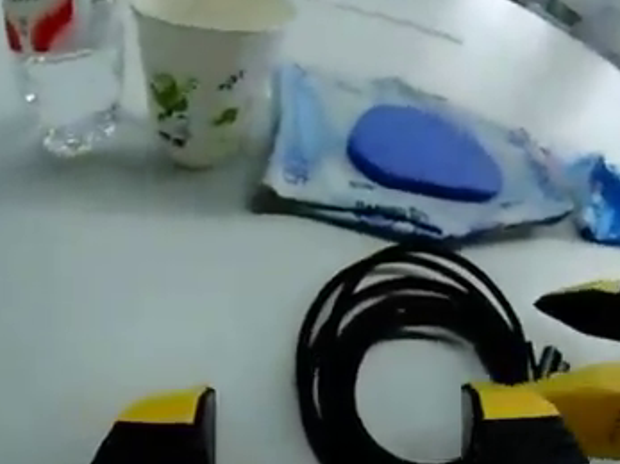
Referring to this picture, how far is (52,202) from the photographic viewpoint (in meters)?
0.153

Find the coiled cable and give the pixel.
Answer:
[406, 370]

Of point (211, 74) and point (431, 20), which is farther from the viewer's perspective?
point (431, 20)

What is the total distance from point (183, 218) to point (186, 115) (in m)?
0.047

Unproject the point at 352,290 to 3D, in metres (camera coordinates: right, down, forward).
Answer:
(0.018, 0.024, 0.158)

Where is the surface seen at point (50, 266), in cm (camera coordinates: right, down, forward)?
(-11.2, 1.5, 13.6)

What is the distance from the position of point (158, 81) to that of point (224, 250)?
3.13 inches

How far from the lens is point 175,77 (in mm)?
138

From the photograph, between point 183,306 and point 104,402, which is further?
point 183,306

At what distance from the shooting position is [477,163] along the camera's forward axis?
0.232 m

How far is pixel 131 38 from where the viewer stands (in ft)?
0.822

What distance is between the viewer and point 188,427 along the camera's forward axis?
86 millimetres

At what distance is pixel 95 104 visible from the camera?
6.18 inches

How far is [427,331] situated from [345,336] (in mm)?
43

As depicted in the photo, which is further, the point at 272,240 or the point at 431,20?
the point at 431,20

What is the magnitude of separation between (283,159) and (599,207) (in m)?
0.267

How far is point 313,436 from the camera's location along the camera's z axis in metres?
0.121

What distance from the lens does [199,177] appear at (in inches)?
7.20
